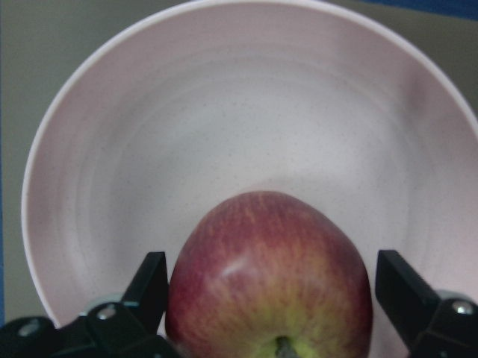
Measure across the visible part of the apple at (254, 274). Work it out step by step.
Physical size ≈ 6.8 cm
Edge pixels: (172, 274), (367, 274)
Apparent size = 367 - 172 = 195 px
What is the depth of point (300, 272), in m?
0.105
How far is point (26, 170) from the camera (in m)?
0.142
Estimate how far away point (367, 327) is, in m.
0.112
